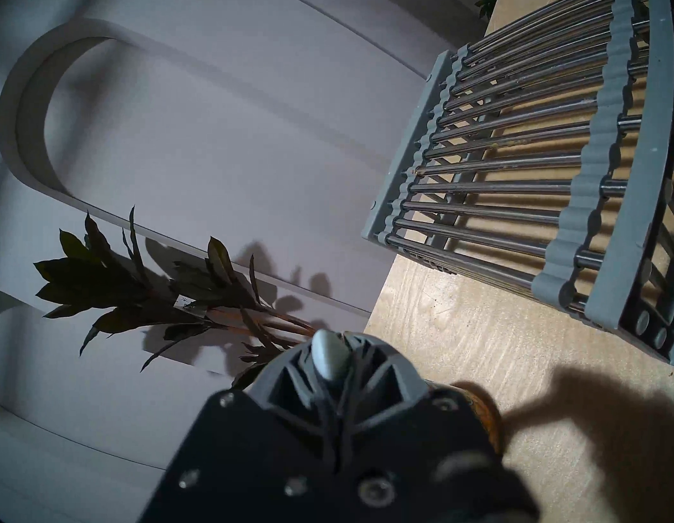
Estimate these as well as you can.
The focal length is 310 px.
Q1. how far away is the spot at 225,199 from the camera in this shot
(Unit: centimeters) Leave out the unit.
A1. 153

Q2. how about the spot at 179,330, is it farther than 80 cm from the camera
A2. yes

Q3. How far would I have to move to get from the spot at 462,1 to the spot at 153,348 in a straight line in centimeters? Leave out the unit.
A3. 265

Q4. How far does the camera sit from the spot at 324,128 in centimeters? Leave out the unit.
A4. 148

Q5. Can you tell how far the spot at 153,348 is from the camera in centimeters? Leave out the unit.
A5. 135

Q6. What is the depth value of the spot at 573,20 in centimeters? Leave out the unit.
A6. 16

